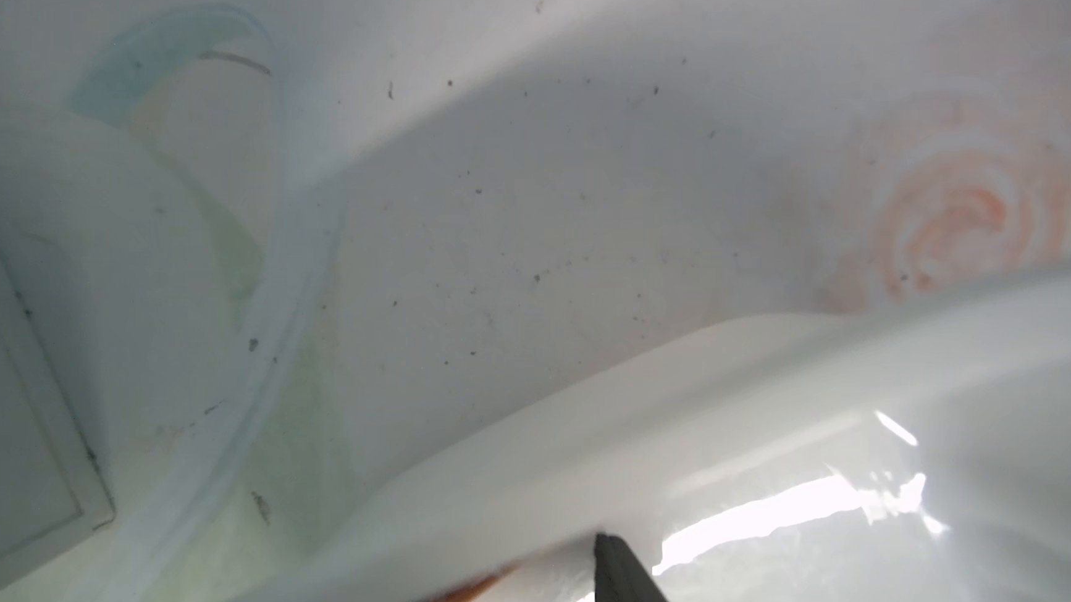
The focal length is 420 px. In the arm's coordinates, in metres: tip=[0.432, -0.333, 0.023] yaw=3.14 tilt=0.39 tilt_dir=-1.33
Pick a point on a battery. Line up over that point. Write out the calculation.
Battery: at (470, 593)
Where the gripper would land: (513, 541)
Error right in the picture ≈ -0.010 m
Error up in the picture ≈ -0.012 m
Picture right, in the arm's axes = (cos(yaw), sin(yaw)) = (cos(3.14), sin(3.14)) = (-1.000, 0.002)
Picture up, in the arm's axes = (-sin(yaw), cos(yaw)) = (-0.002, -1.000)
Move = error right * picture right + error up * picture up = -0.010 * (-1.000, 0.002) + (-0.012) * (-0.002, -1.000) = (0.010, 0.012) m
Goal = tip + move = (0.432, -0.333) + (0.010, 0.012) = (0.442, -0.321) m
Distance to move = sqrt(0.010^2 + 0.012^2) = 0.016 m
Lined up to begin with (within 0.02 m)? 0.016 < 0.02, so yes
